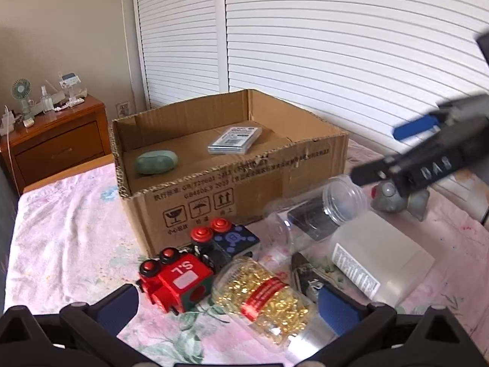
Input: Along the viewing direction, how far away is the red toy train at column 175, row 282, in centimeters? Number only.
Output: 21.4
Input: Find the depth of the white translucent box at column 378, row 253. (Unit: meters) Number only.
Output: 0.201
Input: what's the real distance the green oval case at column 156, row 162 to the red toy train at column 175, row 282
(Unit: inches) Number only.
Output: 7.4
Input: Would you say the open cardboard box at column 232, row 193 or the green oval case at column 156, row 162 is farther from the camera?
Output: green oval case
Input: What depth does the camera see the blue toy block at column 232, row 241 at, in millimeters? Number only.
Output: 243
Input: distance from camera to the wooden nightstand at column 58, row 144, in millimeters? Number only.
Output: 949
